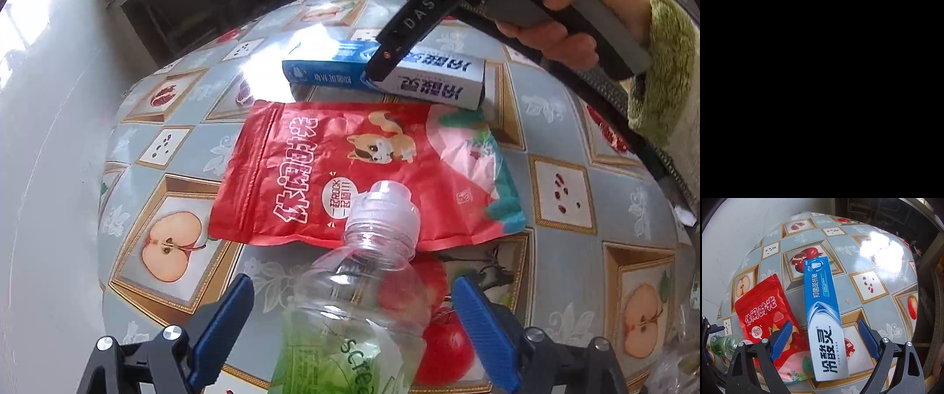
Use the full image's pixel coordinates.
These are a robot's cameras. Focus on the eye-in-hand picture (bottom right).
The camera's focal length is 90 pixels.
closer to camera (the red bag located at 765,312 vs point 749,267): the red bag located at 765,312
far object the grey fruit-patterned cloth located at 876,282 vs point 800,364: the grey fruit-patterned cloth located at 876,282
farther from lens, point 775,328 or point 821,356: point 775,328
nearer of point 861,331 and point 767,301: point 861,331
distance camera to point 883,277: 16.9 cm
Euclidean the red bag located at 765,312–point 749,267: 17.7 cm
